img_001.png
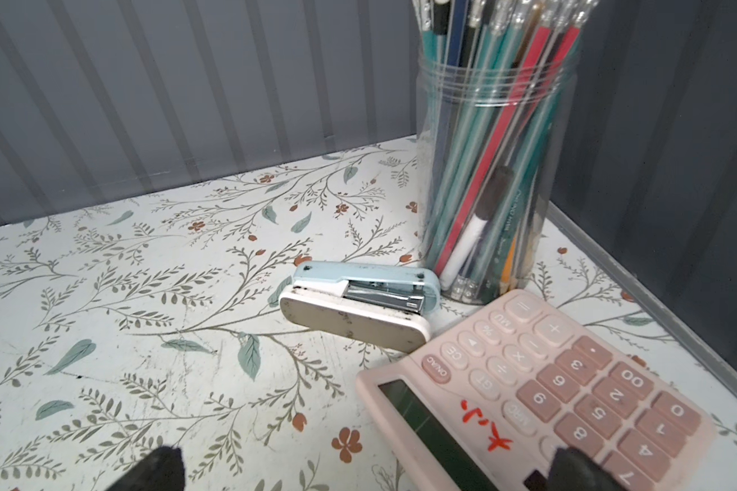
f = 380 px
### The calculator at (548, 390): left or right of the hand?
For the calculator at (548, 390), it's right.

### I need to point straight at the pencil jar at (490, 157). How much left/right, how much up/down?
About 3 inches right and 2 inches up.

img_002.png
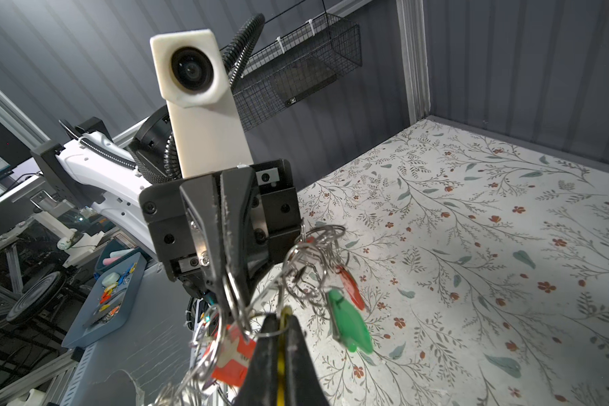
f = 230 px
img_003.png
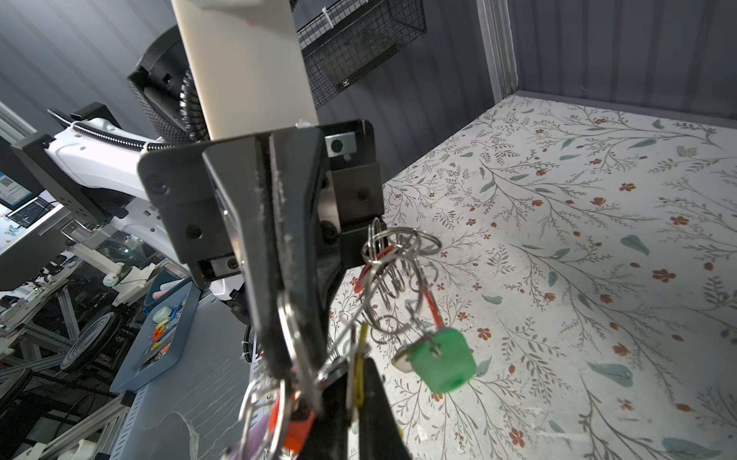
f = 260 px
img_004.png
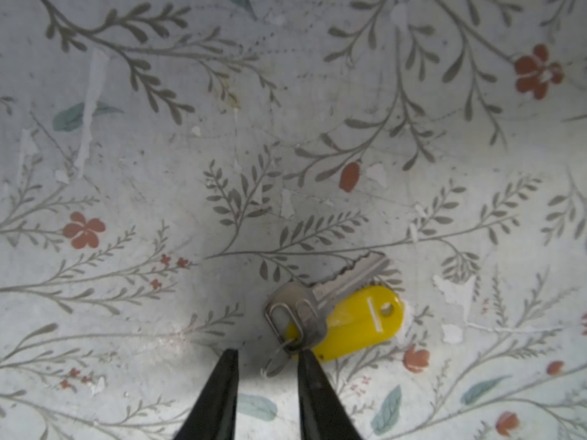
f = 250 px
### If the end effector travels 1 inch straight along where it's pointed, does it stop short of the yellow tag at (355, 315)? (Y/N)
N

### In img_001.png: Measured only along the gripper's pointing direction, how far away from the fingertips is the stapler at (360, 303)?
6 inches in the pointing direction.

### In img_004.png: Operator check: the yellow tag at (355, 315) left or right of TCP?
My answer: right.

